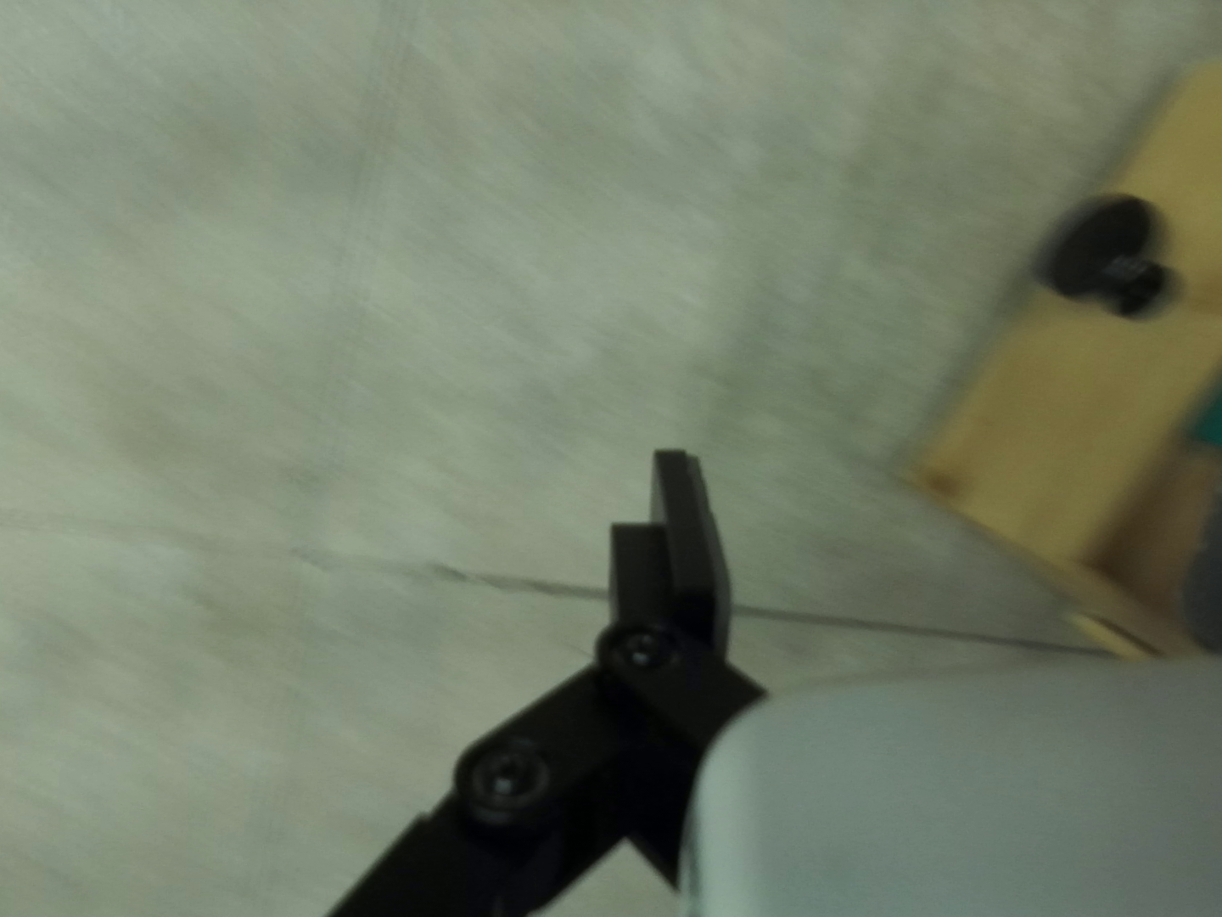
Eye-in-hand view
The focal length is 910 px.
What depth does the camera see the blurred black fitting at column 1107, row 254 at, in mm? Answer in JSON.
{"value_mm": 240}
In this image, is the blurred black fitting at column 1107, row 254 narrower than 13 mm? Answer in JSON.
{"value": false}
